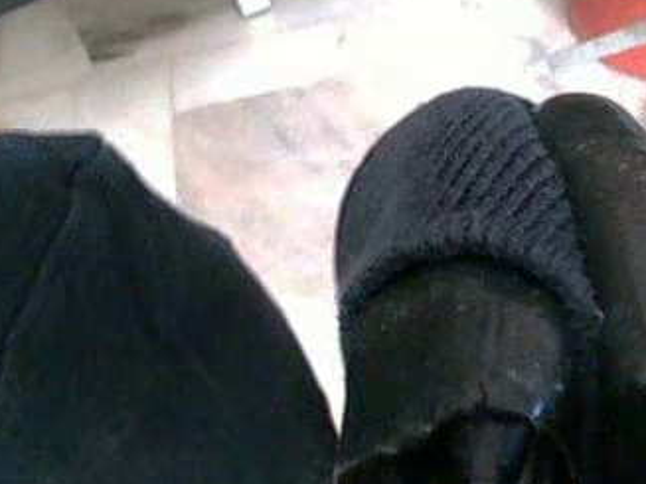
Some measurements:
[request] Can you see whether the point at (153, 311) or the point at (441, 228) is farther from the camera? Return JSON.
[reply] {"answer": "point at (153, 311)"}
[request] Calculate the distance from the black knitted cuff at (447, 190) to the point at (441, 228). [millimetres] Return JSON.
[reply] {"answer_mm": 4}
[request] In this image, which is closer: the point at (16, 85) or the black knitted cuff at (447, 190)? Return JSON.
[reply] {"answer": "black knitted cuff at (447, 190)"}
